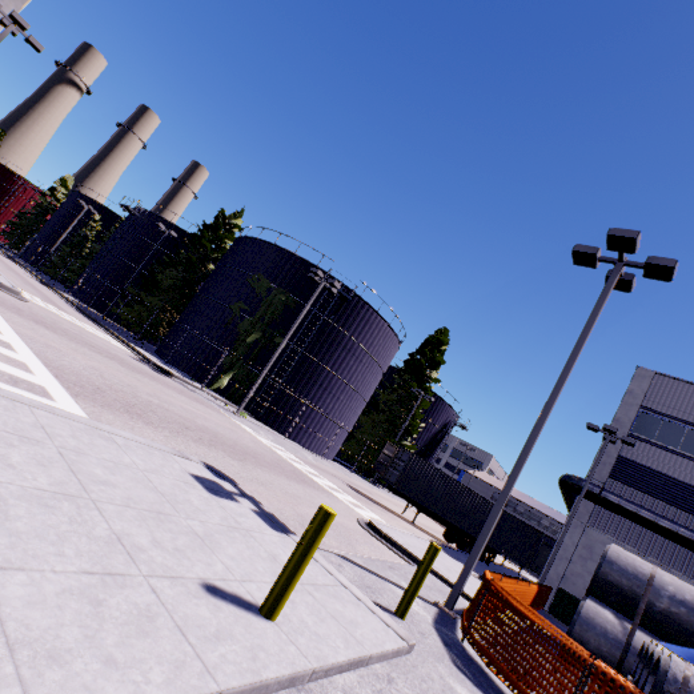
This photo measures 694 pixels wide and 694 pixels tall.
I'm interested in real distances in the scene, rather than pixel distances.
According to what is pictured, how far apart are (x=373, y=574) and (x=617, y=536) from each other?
2036 centimetres

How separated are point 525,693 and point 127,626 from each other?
6.36 metres

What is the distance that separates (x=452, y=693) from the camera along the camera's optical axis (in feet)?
18.2

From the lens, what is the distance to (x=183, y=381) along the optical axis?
2574 cm

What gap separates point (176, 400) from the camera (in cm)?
1746

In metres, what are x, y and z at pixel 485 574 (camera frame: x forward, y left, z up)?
(8.90, -2.90, -4.78)

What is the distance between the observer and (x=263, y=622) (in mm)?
4123

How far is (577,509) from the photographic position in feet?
73.8

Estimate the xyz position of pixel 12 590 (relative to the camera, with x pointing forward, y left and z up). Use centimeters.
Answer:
(271, 212, -154)

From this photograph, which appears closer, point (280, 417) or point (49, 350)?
point (49, 350)

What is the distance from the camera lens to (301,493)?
13.9m

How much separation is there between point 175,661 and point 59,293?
40.3m

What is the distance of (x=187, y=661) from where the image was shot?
119 inches

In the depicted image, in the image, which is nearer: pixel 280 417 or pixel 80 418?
pixel 80 418

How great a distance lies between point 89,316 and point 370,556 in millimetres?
28978

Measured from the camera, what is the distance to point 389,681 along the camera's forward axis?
15.9ft

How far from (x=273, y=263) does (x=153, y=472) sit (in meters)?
28.3

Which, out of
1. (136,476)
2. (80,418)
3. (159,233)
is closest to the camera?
(136,476)

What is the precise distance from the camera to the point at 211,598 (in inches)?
157

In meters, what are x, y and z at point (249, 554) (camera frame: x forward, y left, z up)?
(5.56, 1.28, -2.71)

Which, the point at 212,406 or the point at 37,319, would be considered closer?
the point at 37,319

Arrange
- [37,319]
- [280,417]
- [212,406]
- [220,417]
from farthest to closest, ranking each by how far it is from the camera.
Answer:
[280,417], [212,406], [220,417], [37,319]

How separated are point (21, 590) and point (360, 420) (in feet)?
137
